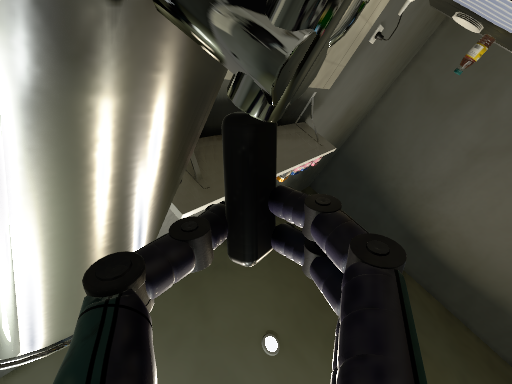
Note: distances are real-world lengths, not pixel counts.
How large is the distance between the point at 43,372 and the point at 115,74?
5.141ft

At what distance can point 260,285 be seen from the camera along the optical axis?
198.5 centimetres

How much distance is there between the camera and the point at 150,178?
144mm

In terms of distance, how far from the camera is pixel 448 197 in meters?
2.654

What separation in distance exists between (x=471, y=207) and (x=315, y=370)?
2129 mm

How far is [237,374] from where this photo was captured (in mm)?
1484

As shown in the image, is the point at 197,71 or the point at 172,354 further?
the point at 172,354

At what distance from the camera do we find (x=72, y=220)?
4.93 inches

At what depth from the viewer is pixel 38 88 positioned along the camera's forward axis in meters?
0.080

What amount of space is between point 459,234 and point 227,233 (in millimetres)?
3328

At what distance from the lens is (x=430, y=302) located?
2880mm

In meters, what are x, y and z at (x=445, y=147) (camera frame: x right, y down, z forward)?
(1.802, -0.423, 2.560)

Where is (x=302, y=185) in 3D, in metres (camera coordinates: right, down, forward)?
(0.529, -0.074, 3.061)

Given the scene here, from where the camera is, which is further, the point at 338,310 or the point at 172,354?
the point at 172,354

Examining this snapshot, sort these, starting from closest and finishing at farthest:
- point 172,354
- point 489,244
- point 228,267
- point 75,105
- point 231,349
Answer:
point 75,105 < point 172,354 < point 231,349 < point 228,267 < point 489,244

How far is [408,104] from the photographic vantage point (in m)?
2.632

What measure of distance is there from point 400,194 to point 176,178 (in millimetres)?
3149

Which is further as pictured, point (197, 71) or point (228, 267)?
point (228, 267)

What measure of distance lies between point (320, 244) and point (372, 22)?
152.7cm

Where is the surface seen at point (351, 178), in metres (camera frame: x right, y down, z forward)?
(1.113, -0.157, 3.138)

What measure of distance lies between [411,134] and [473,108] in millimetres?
508

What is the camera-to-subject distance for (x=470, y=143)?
244.8 cm

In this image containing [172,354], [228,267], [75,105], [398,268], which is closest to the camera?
[398,268]
